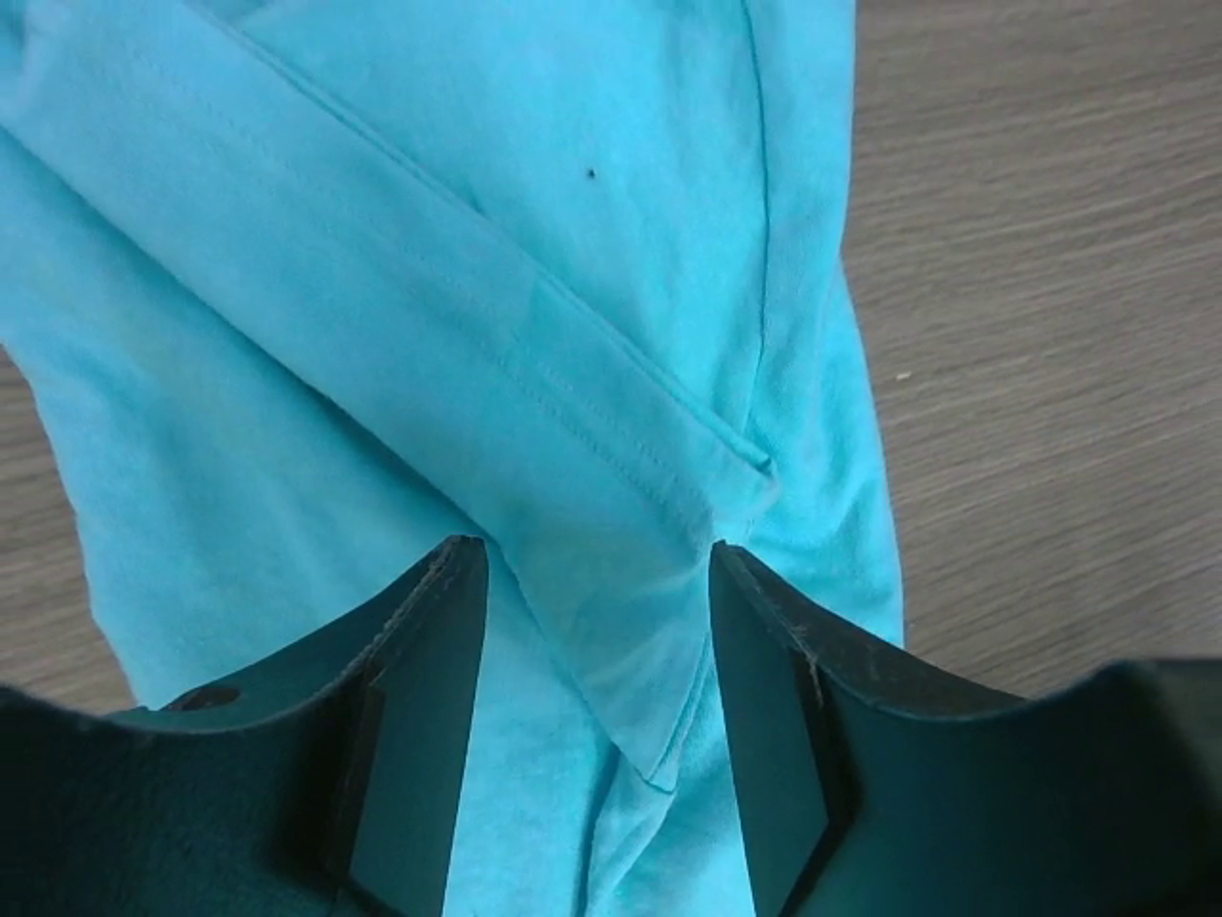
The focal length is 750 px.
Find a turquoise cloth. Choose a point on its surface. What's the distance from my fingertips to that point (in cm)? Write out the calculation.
Where the fingertips would meet: at (595, 554), depth ≈ 14.9 cm
Turquoise cloth: at (375, 277), depth ≈ 14.5 cm
Ahead = object depth − fingertip depth = 14.5 − 14.9 = -0.4 cm
Right of the fingertips ≈ -4.3 cm
Down from the fingertips ≈ -5.4 cm
Distance = √(ahead² + right² + down²) = √((-0.4)² + (-4.3)² + (-5.4)²) = 6.9 cm
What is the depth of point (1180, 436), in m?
0.23
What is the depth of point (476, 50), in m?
0.15
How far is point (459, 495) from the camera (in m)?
0.16
